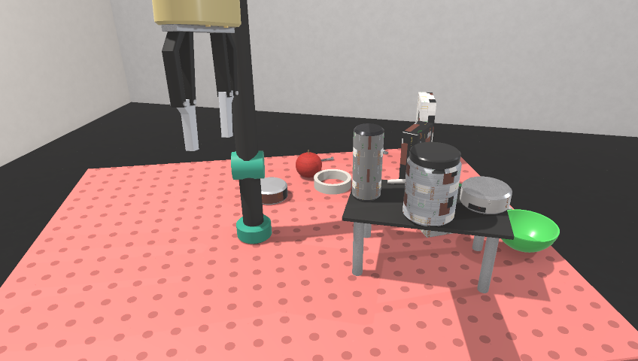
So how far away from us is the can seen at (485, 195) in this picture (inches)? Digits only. 30.4
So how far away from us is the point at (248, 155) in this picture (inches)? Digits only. 33.7
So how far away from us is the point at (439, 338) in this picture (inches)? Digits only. 27.7
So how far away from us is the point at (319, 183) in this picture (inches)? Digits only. 44.0
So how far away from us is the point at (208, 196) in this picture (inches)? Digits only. 43.9
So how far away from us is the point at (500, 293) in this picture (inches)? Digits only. 31.1
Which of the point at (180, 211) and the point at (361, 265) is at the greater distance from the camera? point at (180, 211)
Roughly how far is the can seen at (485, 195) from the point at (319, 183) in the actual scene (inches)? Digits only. 17.6
